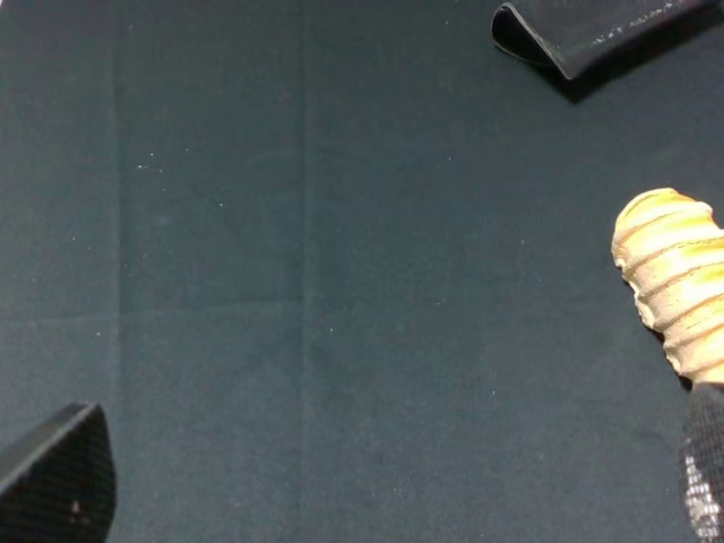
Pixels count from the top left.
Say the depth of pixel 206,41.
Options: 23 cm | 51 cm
51 cm
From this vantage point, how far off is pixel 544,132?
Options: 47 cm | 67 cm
47 cm
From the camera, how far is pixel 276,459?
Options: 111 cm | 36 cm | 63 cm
36 cm
